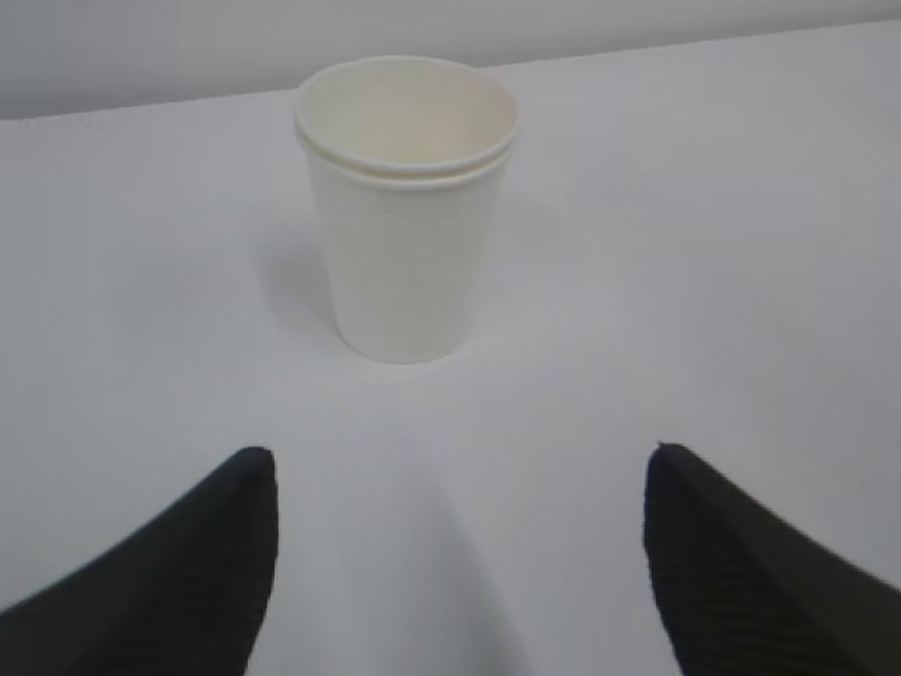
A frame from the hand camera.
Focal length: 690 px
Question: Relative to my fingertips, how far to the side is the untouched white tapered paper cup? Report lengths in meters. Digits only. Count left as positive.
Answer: +0.016

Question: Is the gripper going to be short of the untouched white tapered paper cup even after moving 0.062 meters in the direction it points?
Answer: Yes

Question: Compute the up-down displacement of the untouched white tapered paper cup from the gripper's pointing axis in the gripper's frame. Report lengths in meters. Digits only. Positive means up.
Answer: +0.029

